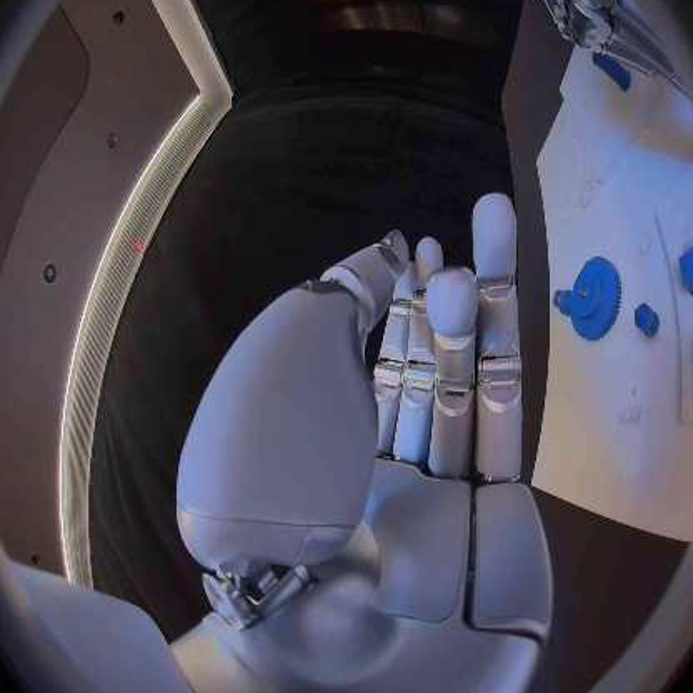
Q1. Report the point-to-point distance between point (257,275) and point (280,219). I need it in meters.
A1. 0.188 m

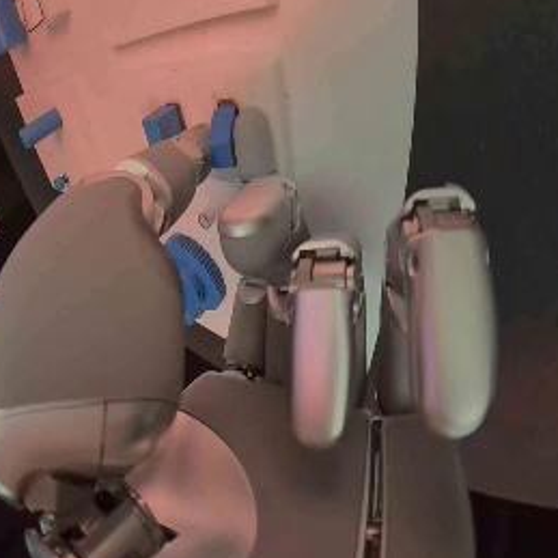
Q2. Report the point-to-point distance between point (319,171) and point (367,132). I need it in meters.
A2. 0.027 m

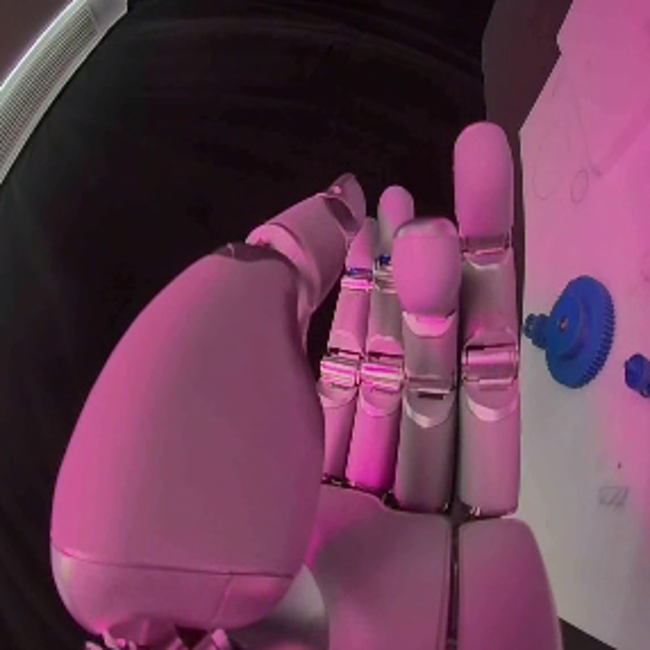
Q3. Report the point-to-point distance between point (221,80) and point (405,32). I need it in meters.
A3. 0.652 m

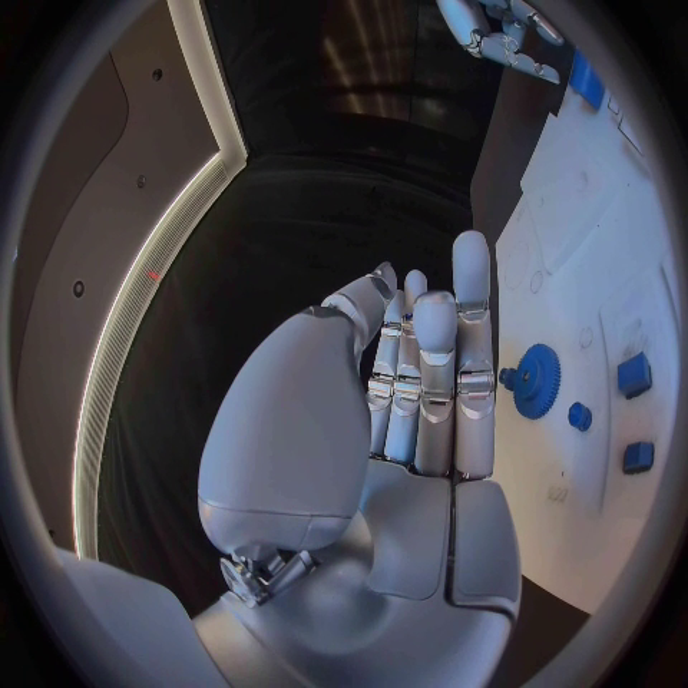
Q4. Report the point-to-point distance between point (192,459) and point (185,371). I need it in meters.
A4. 0.294 m

